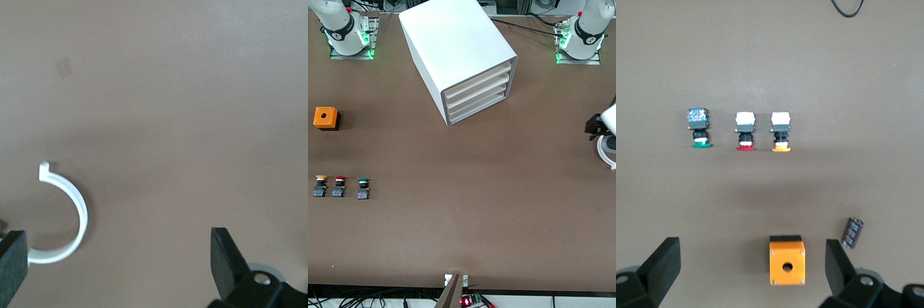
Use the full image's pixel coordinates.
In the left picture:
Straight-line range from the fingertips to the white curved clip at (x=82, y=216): 39.3cm.
